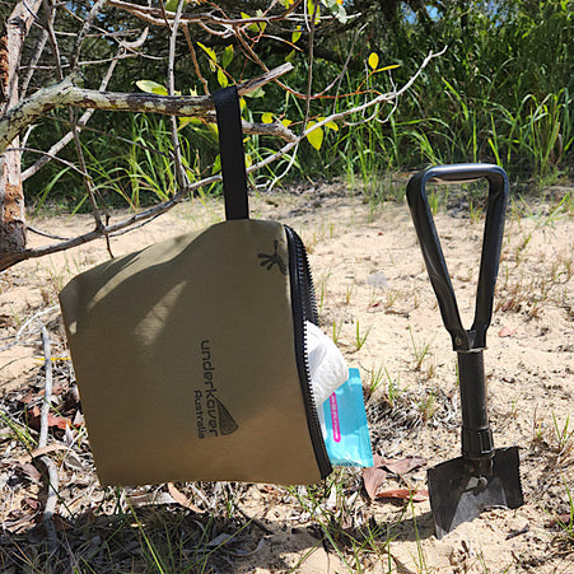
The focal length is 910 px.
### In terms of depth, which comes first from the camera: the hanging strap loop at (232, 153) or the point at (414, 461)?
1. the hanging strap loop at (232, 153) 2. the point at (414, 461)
1

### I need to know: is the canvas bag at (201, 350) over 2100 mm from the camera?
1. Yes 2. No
2

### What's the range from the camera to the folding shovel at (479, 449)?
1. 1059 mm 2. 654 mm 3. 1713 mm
1

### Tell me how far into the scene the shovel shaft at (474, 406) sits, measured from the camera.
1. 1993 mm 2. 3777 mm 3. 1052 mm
3

